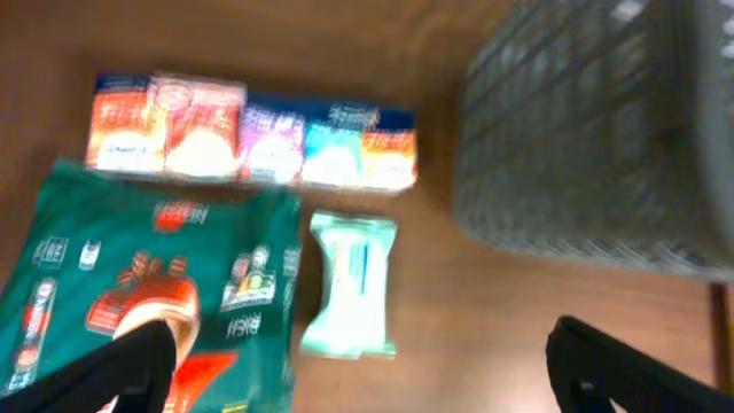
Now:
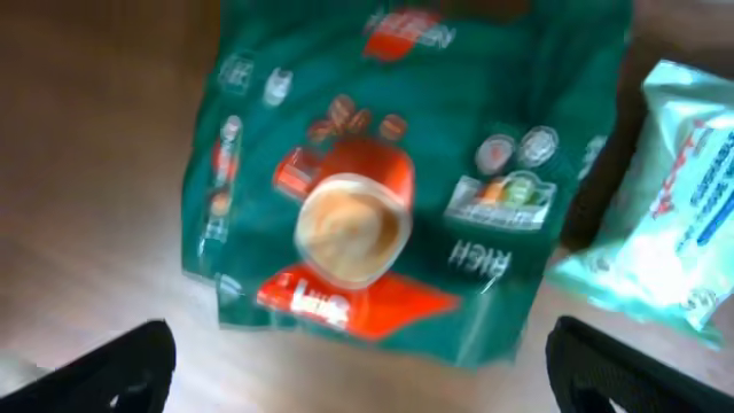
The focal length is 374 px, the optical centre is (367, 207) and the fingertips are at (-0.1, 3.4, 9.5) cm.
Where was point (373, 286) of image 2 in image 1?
[179, 370]
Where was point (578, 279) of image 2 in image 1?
[314, 340]
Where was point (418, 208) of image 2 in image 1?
[203, 309]
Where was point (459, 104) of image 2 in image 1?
[216, 246]
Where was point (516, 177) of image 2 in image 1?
[251, 276]
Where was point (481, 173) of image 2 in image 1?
[235, 281]
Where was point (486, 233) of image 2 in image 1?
[244, 310]
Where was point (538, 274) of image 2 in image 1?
[279, 328]
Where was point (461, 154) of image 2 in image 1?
[223, 273]
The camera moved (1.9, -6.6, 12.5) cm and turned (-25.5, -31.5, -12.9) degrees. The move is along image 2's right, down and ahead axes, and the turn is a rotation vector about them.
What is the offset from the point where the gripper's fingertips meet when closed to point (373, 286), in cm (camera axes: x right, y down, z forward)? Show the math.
Same point in image 1: (179, 370)
Lens distortion: small
Without the rotation = (179, 370) rotated by (25.5, 31.5, 12.9) degrees = (396, 168)
Shift in y = 168 − 286 = -118 px
Pixels from centre = 168 − 207 = -39 px
Depth = (focal length × move down − pixels from centre × move ahead) / shift = (374 × (-6.6) − (-39) × 12.5) / (-118) = (-2468.4 − (-487.5)) / (-118) = -1980.9 / (-118) = 16.8 cm
Right of the camera = (x − centre x) × depth / focal length = (373 − 367) × 16.8 / 374 = 0.3 cm
Down from the camera = (y − centre y) × depth / focal length = (286 − 207) × 16.8 / 374 = 3.5 cm
From the fingertips = (right, down, depth) − fingertips = (0.3, 3.5, 16.8) − (-0.1, 3.4, 9.5) = (0.4, 0.1, 7.3) cm
Between the fingers? no
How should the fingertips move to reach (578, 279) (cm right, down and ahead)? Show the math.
Same point in image 1: (314, 340)
Lens distortion: small
Without the rotation = (314, 340) rotated by (25.5, 31.5, 12.9) degrees = (518, 177)
Shift in y = 177 − 279 = -102 px
Pixels from centre = 177 − 207 = -30 px
Depth = (focal length × move down − pixels from centre × move ahead) / shift = (374 × (-6.6) − (-30) × 12.5) / (-102) = (-2468.4 − (-375)) / (-102) = -2093.4 / (-102) = 20.5 cm
Right of the camera = (x − centre x) × depth / focal length = (578 − 367) × 20.5 / 374 = 11.6 cm
Down from the camera = (y − centre y) × depth / focal length = (279 − 207) × 20.5 / 374 = 3.9 cm
From the fingertips = (right, down, depth) − fingertips = (11.6, 3.9, 20.5) − (-0.1, 3.4, 9.5) = (11.7, 0.5, 11.0) cm
Between the fingers? no
